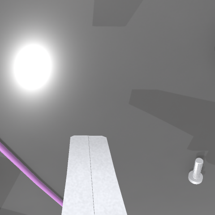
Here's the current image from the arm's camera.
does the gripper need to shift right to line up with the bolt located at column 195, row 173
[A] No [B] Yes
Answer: B
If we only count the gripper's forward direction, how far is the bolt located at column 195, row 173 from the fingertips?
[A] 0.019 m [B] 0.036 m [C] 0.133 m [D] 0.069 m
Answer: B
